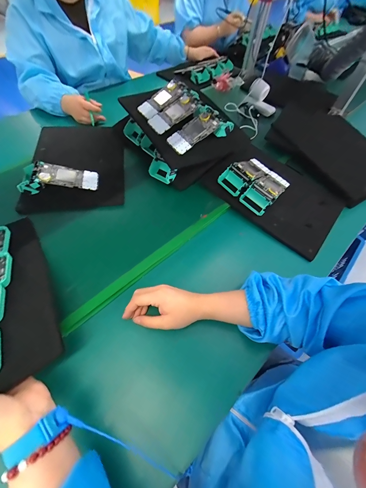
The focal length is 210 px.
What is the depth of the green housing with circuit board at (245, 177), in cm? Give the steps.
Edge pixels: (223, 188), (258, 161)
Physical size ~ 12.0 cm
Size in pixels = sqrt((258 - 223)**2 + (188 - 161)**2) = 44 px
Depth = focal length * physical size / size in pixels = 210 * 12.0 / 44 = 57.3 cm
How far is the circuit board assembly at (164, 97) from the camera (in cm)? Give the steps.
Edge pixels: (142, 115), (183, 82)
Physical size ~ 15.0 cm
Size in pixels = sqrt((183 - 142)**2 + (115 - 82)**2) = 53 px
Depth = focal length * physical size / size in pixels = 210 * 15.0 / 53 = 59.4 cm
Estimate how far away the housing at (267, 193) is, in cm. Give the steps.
Edge pixels: (279, 176), (249, 209)
Physical size ~ 12.0 cm
Size in pixels = sqrt((279 - 249)**2 + (209 - 176)**2) = 45 px
Depth = focal length * physical size / size in pixels = 210 * 12.0 / 45 = 56.0 cm
